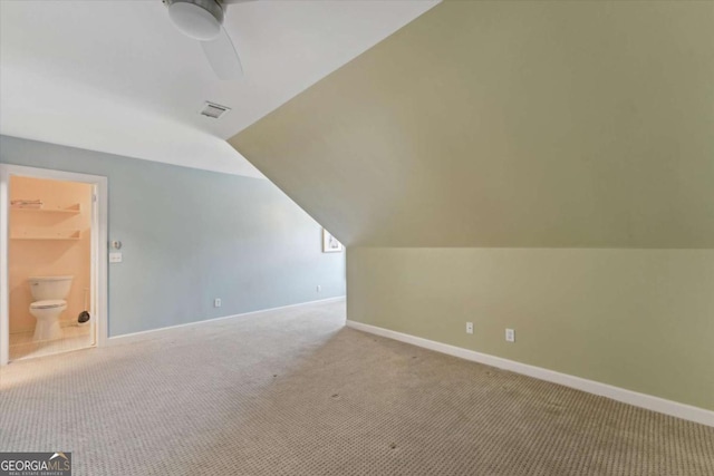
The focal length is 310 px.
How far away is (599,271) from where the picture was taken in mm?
2531

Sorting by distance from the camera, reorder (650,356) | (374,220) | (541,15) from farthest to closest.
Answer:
(374,220) > (650,356) > (541,15)

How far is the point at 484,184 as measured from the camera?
2.56 m

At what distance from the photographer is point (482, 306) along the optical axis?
3.21 m

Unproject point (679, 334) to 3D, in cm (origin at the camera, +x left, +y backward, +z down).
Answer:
(-229, -220, 69)

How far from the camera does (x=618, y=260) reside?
2.44 m

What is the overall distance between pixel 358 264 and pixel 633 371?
3082 millimetres

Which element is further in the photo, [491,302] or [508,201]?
[491,302]

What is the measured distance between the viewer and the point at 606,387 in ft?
8.09

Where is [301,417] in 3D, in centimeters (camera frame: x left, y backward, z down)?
(39, -220, 127)

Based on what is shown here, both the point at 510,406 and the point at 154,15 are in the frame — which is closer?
the point at 154,15

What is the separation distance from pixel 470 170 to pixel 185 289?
4.14 meters

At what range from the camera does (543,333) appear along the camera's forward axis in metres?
2.81

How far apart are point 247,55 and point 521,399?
317cm

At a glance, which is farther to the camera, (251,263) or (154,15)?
(251,263)

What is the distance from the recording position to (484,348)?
3.20 metres

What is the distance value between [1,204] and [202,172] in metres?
2.10

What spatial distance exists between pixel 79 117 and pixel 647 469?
4.93 meters

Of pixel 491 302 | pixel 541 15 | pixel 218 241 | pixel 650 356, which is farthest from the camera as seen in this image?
pixel 218 241

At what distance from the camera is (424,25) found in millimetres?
1715

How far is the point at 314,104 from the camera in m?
2.56

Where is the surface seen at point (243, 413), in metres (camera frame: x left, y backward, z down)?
(0.83, -2.27, 1.28)

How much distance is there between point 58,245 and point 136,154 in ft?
7.30
